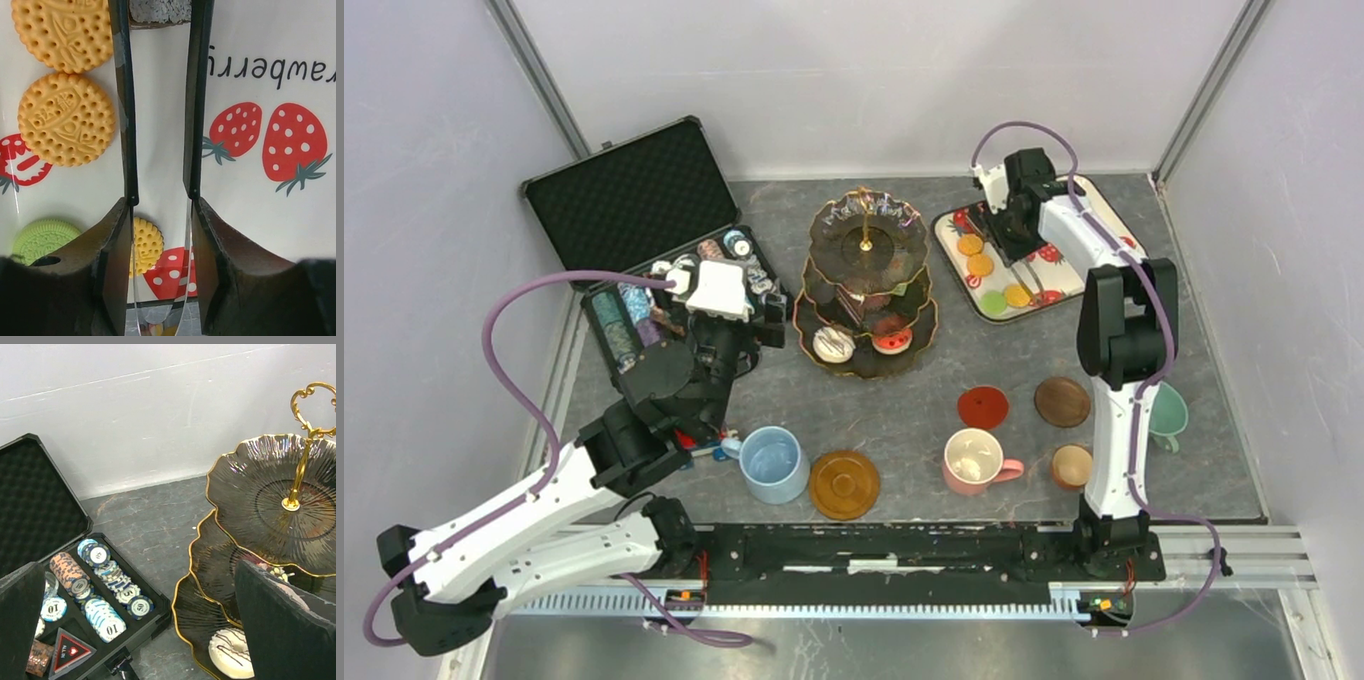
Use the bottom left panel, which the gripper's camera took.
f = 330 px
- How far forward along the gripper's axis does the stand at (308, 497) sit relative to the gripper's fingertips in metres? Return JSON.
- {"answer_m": 0.143}
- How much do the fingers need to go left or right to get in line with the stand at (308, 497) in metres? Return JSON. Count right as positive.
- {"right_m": 0.164}
